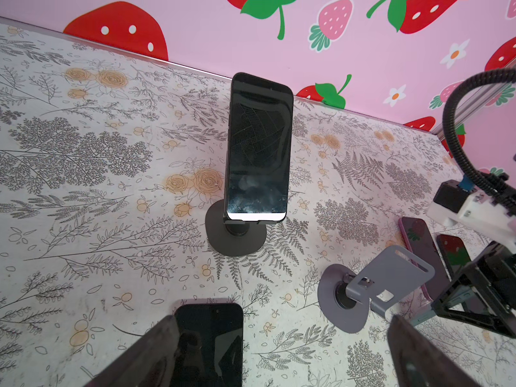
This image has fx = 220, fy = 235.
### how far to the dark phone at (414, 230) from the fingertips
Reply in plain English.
The dark phone at (414, 230) is 0.395 meters away.

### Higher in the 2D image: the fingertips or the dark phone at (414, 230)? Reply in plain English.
In the 2D image, the dark phone at (414, 230) appears higher than the fingertips.

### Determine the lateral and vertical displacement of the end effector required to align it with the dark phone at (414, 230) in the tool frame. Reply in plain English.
It's 0.243 meters to the right and 0.143 meters down.

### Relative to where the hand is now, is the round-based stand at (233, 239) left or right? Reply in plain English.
Hmm, left.

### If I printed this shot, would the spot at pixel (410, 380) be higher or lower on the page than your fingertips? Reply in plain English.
In the shot, the spot at pixel (410, 380) appears lower than the fingertips.

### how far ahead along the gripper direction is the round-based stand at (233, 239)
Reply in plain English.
0.166 meters ahead.

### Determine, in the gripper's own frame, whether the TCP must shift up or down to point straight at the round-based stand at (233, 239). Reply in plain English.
The gripper should go down.

